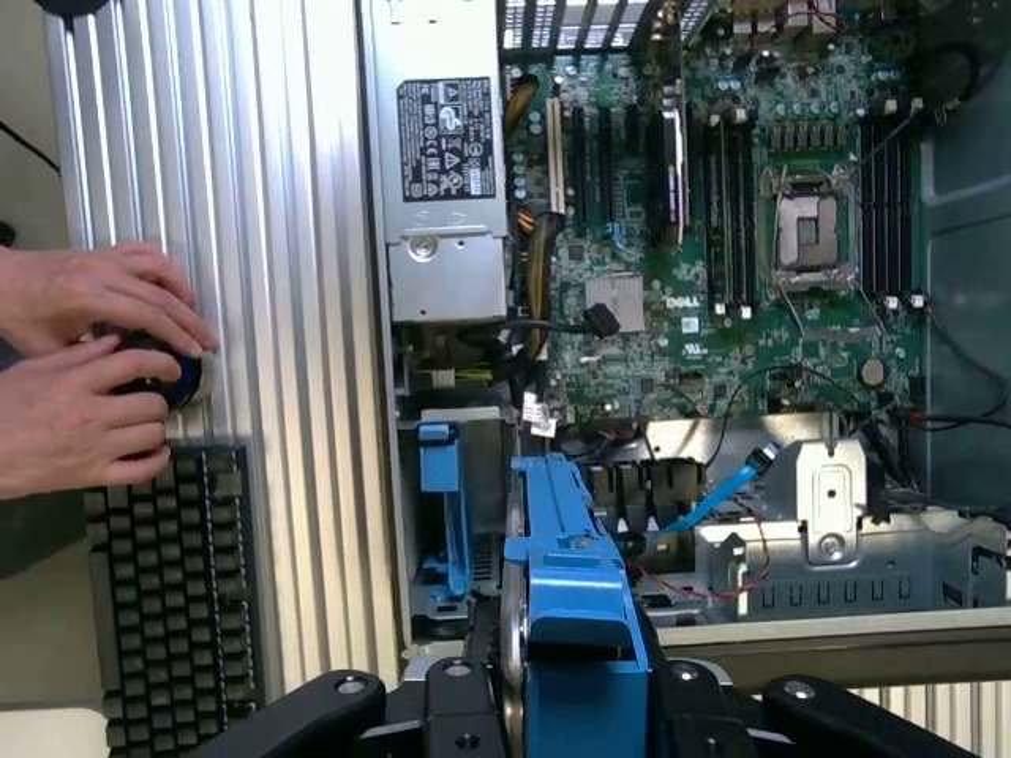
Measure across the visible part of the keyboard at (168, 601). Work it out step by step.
Physical size ≈ 11.7 cm
Endpoints: (103, 607), (254, 595)
Apparent size = sqrt((254 - 103)^2 + (607 - 595)^2) = 151 px
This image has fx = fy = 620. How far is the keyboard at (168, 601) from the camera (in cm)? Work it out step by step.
Distance = focal length * physical size / apparent size = 620 * 11.7 / 151 = 48.0 cm
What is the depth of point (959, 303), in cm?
45.3
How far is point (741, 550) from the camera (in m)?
0.362
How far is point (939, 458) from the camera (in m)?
0.482
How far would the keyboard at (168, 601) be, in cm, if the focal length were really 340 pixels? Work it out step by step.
Distance = focal length * physical size / apparent size = 340 * 11.7 / 151 = 26.3 cm
